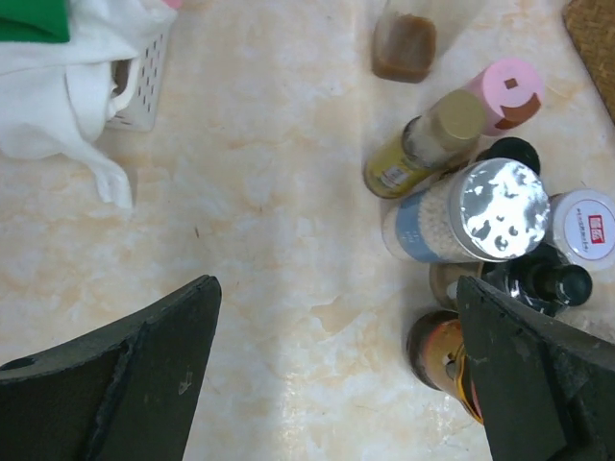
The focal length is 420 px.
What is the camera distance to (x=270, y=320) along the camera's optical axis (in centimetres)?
35.1

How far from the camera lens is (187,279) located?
0.348 metres

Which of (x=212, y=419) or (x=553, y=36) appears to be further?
(x=553, y=36)

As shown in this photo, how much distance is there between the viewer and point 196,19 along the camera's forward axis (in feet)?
1.211

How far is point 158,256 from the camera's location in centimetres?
34.7

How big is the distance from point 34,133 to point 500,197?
0.906ft

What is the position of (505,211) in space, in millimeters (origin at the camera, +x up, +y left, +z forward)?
(10, -109, 221)

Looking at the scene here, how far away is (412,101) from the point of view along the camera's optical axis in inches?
15.04

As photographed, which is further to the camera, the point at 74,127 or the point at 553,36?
the point at 553,36

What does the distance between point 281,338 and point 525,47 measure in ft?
1.207

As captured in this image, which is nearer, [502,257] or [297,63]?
[502,257]

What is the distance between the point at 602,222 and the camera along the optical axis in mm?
284

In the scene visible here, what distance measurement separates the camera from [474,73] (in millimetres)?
391

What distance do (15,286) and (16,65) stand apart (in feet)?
0.576

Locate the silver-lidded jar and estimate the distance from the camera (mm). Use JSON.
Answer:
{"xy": [497, 206], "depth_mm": 221}

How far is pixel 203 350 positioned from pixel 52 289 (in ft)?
0.865

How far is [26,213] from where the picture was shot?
341 millimetres

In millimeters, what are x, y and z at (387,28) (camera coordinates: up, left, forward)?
(170, -68, 344)
